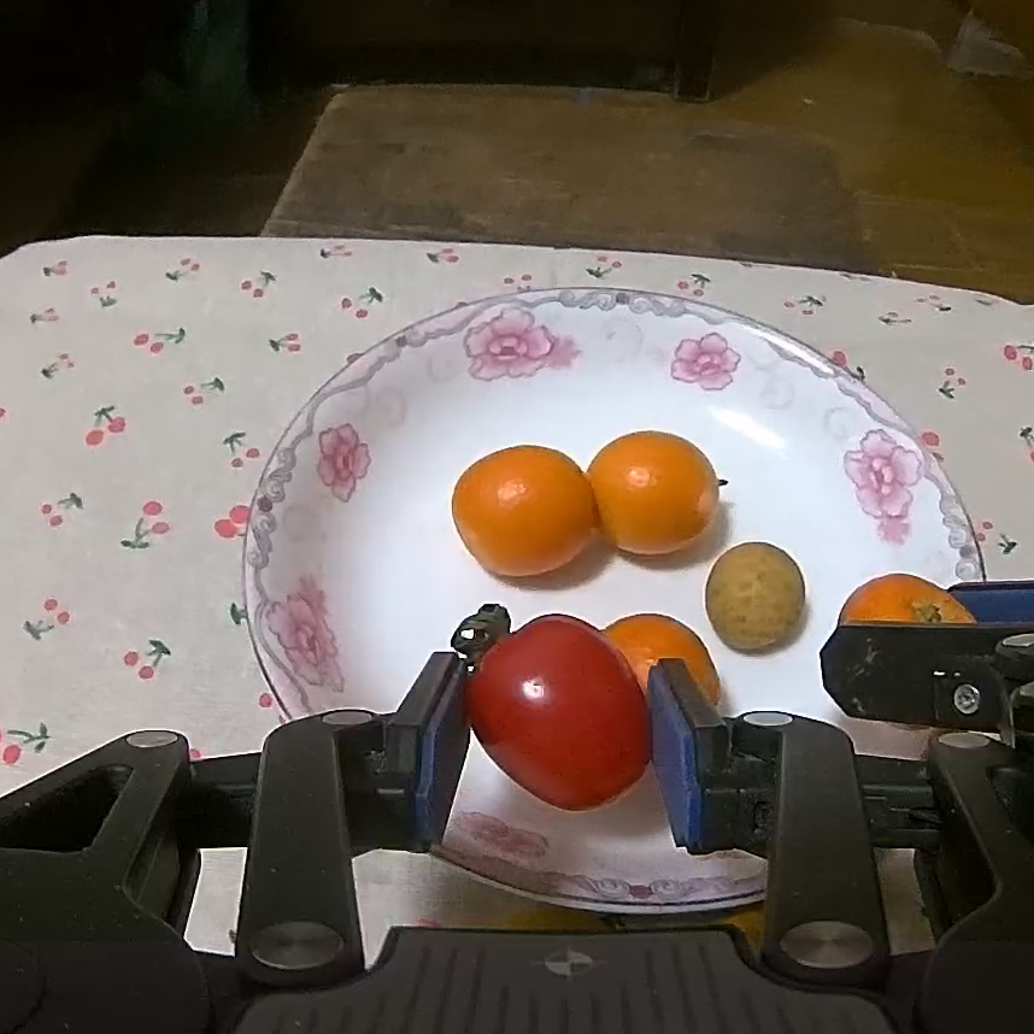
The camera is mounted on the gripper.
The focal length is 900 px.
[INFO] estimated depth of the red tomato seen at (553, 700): 14.4 cm
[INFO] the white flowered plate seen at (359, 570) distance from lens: 22.6 cm
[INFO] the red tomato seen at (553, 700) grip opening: 2.8 cm
